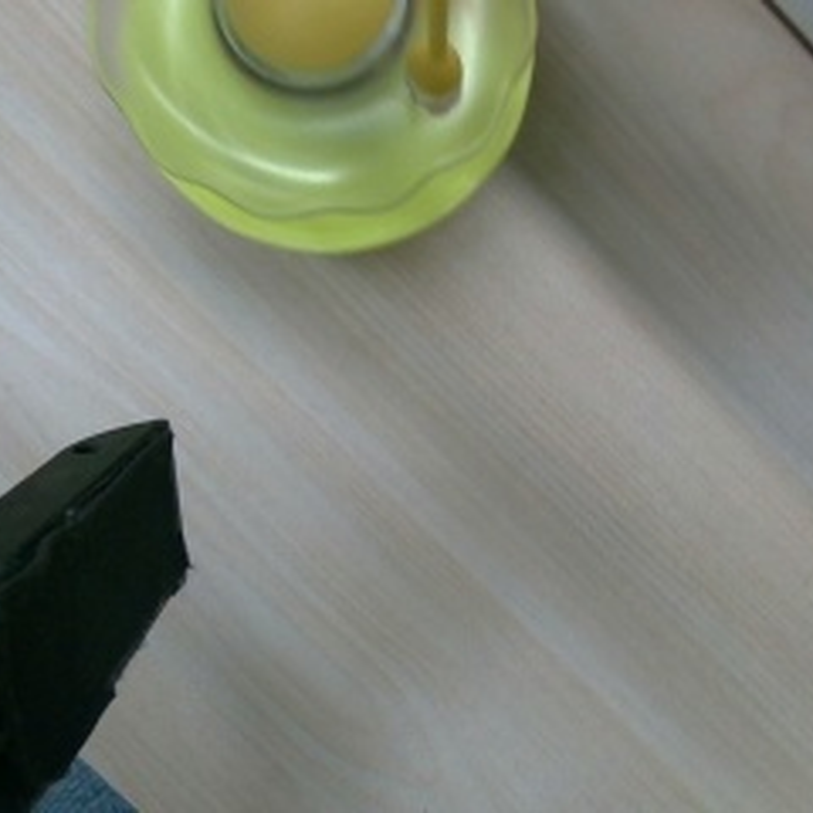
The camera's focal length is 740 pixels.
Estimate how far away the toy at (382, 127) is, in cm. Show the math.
True span: about 7.5 cm
Endpoints: (133, 127), (519, 127)
Span in the image = 519 - 133 = 386 px
Depth = focal length * true span / span in the image = 740 * 7.5 / 386 = 14.4 cm
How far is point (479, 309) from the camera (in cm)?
19.5
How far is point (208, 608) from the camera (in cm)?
19.6
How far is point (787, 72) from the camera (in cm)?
19.5
